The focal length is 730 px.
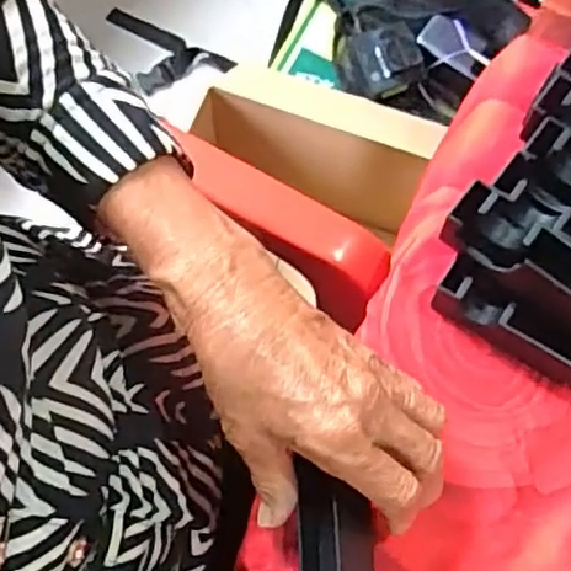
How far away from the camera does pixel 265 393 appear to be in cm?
28.6

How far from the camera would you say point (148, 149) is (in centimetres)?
31.4

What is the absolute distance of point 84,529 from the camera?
30.3 cm

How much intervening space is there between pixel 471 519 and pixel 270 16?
955 mm

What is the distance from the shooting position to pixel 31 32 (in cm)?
31.8

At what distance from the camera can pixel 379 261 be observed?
440mm

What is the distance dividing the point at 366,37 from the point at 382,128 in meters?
0.107

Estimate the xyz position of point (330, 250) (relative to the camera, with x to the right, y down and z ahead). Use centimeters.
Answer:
(2.7, -1.8, 44.4)

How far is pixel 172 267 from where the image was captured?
296 millimetres

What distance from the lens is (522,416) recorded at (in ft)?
1.182

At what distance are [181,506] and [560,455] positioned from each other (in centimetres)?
20.3

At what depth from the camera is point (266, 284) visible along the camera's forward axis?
0.305m

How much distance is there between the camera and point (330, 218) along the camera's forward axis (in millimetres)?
445

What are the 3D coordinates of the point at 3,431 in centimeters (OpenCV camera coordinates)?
(-9.5, 5.0, 24.6)

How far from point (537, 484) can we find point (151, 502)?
193 mm

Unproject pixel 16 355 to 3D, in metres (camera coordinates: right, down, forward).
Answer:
(-0.090, 0.025, 0.247)

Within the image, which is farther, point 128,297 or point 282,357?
point 128,297

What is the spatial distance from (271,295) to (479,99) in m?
0.216

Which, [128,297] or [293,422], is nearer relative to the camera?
[293,422]

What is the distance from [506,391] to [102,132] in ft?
0.742
